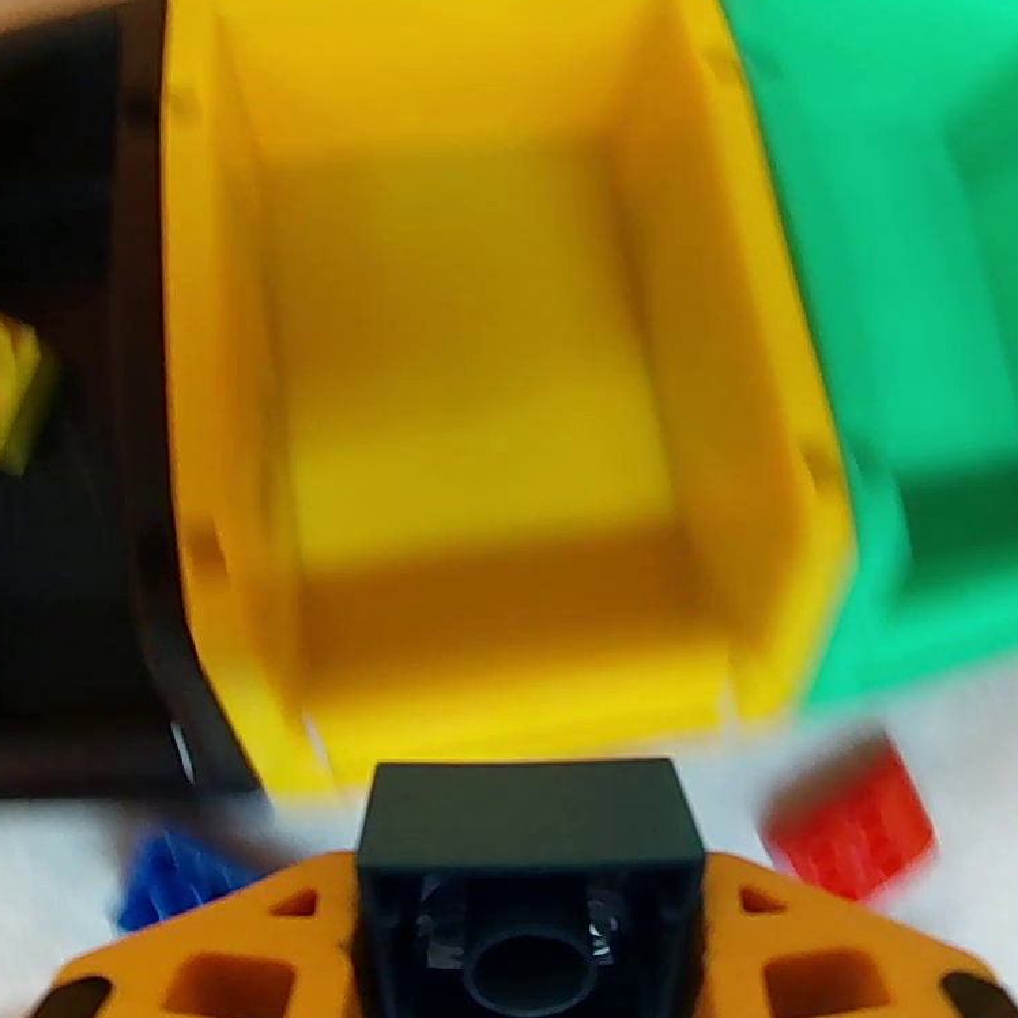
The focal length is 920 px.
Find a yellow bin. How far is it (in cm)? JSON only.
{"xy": [511, 486], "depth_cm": 23.5}
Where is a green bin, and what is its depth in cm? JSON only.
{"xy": [994, 298], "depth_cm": 25.8}
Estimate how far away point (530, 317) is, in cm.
24.3
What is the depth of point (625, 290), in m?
0.246
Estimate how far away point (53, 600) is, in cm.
21.8
